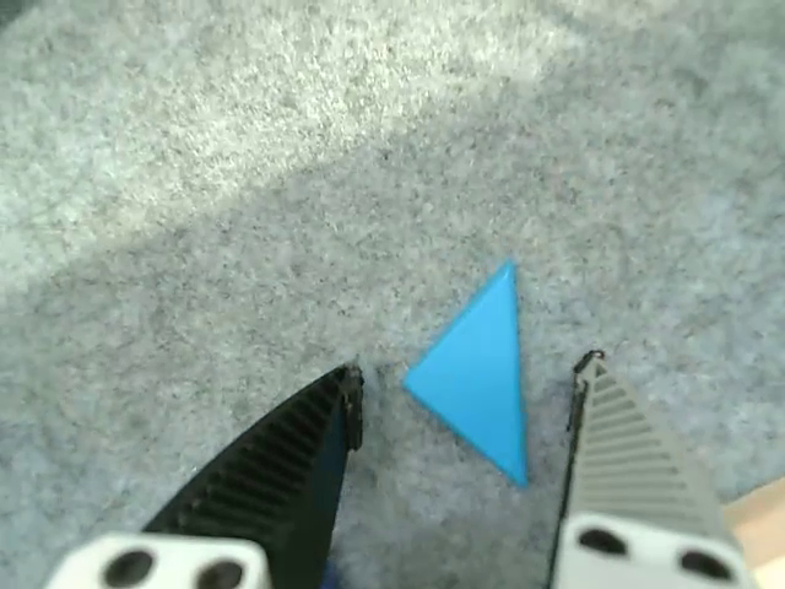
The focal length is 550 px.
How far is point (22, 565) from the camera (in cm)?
14.4
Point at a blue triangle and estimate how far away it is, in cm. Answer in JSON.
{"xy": [477, 374], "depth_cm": 11.3}
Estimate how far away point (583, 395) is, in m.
0.112
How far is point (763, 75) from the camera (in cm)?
10.9
